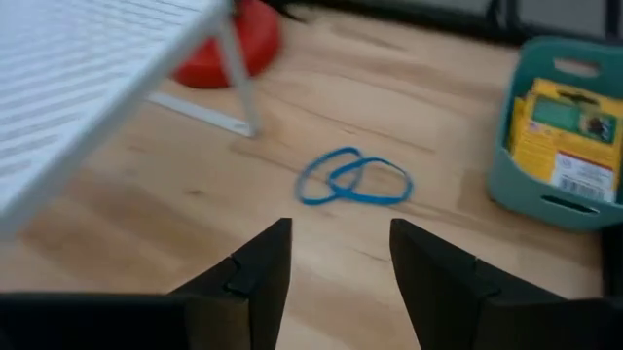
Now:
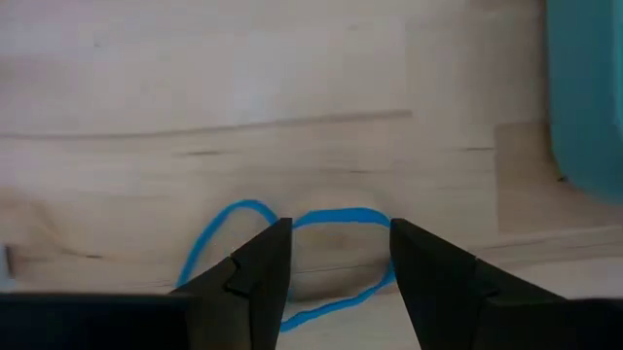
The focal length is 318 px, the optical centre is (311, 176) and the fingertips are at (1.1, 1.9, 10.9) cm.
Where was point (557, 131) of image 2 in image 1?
[490, 177]
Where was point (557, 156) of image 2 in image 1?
[490, 188]
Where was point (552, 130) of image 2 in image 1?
[488, 174]
